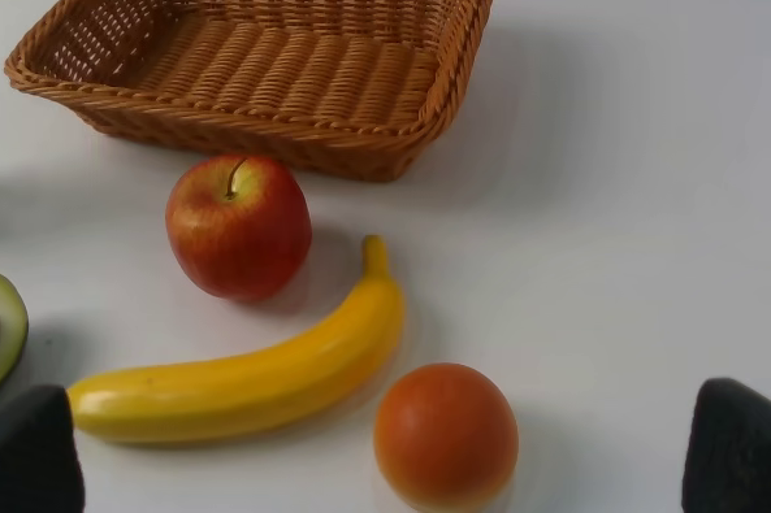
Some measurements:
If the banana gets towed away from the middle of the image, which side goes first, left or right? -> left
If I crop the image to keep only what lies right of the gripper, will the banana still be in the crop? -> no
